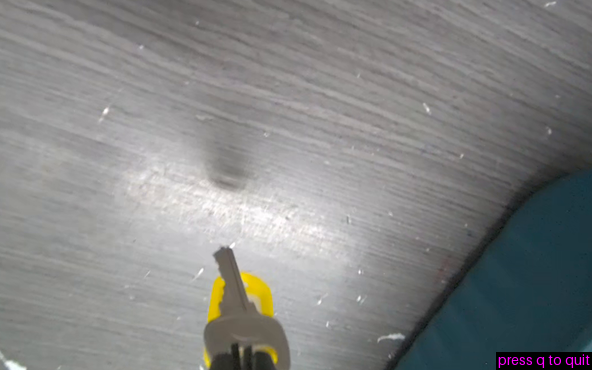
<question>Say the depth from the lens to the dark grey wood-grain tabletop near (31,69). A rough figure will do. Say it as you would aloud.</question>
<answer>Twelve centimetres.</answer>
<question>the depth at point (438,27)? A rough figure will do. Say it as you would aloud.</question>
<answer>Sixteen centimetres.</answer>
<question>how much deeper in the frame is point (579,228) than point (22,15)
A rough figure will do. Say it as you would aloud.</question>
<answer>Six centimetres.</answer>
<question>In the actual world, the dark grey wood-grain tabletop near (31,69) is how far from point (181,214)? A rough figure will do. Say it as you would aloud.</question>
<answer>Eight centimetres.</answer>
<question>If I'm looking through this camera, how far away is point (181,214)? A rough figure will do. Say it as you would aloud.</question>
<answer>Sixteen centimetres.</answer>
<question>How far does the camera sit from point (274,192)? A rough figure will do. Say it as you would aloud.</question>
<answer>Seventeen centimetres.</answer>
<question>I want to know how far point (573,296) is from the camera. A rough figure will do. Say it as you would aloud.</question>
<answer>Sixteen centimetres.</answer>
